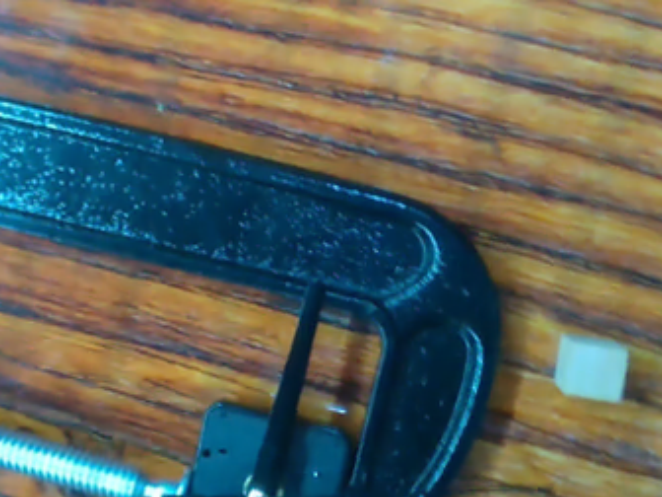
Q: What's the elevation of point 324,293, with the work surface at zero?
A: 0.016 m
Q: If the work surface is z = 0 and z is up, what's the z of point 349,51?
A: 0.000 m
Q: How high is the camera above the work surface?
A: 0.326 m
